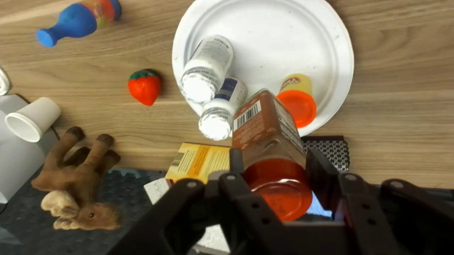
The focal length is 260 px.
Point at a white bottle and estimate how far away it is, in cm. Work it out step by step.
Position in the image: (207, 66)
Edges: (188, 61), (225, 77)
Size in pixels = sqrt((225 - 188)^2 + (77 - 61)^2) = 40 px
True size ≈ 4.3 cm
Distance from the camera = focal length * true size / size in pixels = 260 * 4.3 / 40 = 27.9 cm
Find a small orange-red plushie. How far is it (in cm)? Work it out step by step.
Position in the image: (144, 82)
Edges: (135, 99), (153, 72)
Size in pixels = sqrt((153 - 135)^2 + (99 - 72)^2) = 32 px
True size ≈ 4.5 cm
Distance from the camera = focal length * true size / size in pixels = 260 * 4.5 / 32 = 36.6 cm
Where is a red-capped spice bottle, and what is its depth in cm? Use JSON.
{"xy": [265, 137], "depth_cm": 17.2}
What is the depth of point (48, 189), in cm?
44.3
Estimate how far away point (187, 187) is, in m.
0.12
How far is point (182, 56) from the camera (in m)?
0.33
